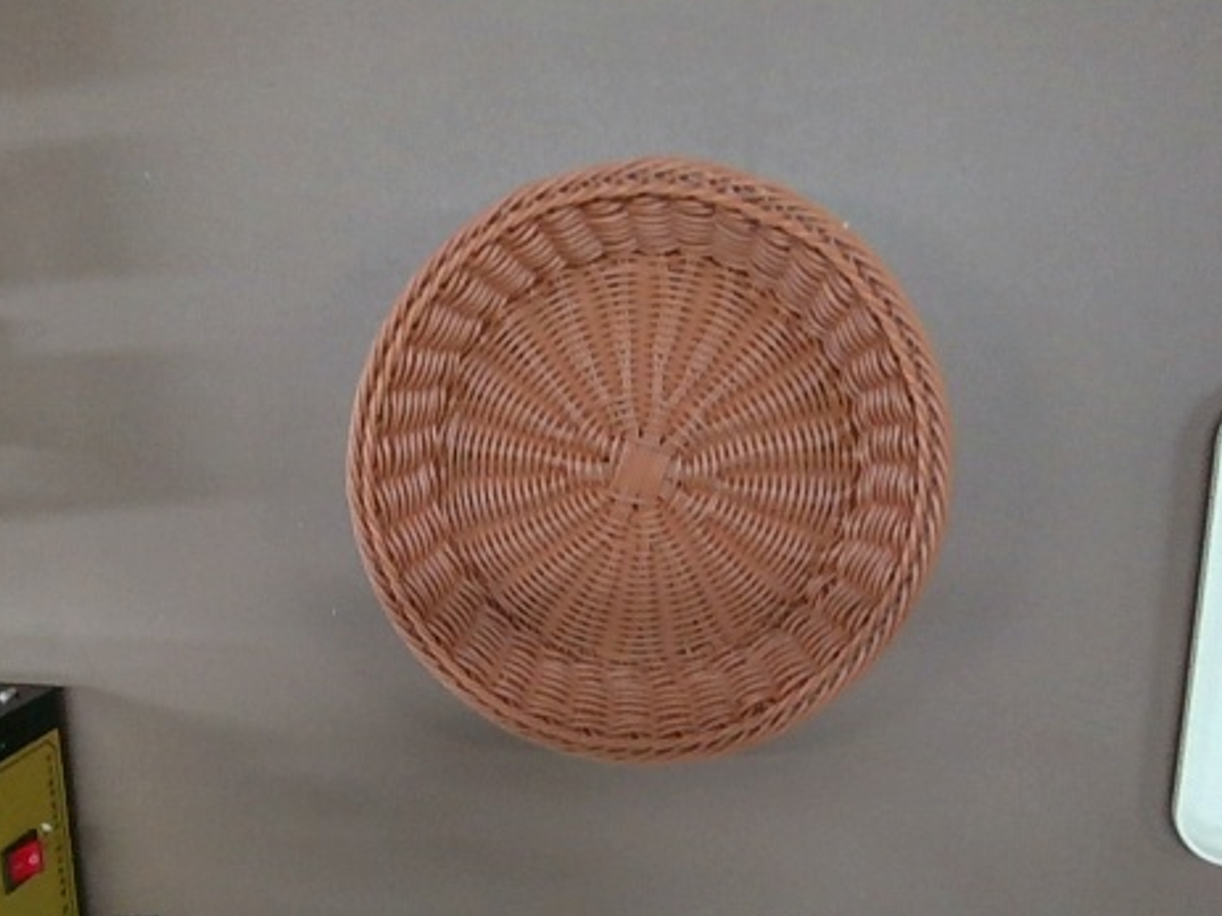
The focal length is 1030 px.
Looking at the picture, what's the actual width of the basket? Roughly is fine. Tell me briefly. About 29 centimetres across.
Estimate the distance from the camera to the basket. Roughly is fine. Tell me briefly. Its depth is about 53 centimetres.
